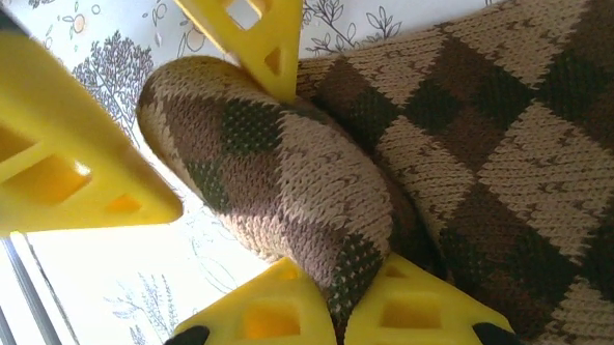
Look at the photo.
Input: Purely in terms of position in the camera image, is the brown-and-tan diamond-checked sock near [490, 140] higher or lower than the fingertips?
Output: In the camera image, the brown-and-tan diamond-checked sock near [490, 140] appears higher than the fingertips.
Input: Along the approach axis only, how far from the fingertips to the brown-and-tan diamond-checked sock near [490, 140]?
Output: 13 millimeters from the fingertips.
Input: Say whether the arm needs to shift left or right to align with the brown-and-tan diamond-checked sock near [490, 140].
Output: Should be right.
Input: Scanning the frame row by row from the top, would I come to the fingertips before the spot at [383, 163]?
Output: No.
